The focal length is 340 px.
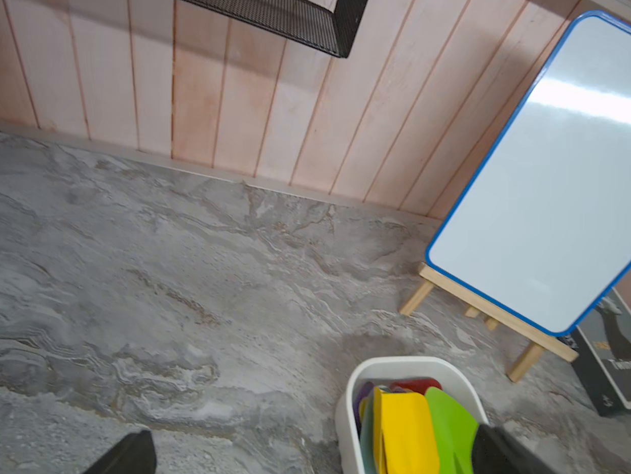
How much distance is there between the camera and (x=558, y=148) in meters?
0.38

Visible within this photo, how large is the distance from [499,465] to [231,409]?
1.032 ft

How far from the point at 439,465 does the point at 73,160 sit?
569 mm

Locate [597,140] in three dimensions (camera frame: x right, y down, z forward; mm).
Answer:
(301, -96, 369)

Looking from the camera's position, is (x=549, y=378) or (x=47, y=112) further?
(x=549, y=378)

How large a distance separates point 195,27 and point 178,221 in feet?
0.74

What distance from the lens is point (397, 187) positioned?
0.63 meters

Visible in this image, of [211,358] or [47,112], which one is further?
[47,112]

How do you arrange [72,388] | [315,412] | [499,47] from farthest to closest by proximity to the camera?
[499,47]
[315,412]
[72,388]

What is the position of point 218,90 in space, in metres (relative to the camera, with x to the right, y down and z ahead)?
(-0.135, -0.189, 0.478)

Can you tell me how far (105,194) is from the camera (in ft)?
1.49

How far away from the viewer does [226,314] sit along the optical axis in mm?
403

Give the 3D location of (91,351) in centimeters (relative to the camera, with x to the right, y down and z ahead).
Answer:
(-22.3, 10.8, 33.5)

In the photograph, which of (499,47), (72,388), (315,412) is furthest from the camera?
(499,47)

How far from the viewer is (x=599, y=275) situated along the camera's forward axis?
0.41m

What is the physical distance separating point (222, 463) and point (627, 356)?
23.95 inches

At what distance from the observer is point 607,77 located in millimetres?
352

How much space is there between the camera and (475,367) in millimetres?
471

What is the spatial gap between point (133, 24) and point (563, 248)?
0.57m

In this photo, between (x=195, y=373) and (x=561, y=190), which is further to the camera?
(x=561, y=190)

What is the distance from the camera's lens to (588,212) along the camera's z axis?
15.39 inches

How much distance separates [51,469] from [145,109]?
403mm

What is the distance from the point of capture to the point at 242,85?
480mm
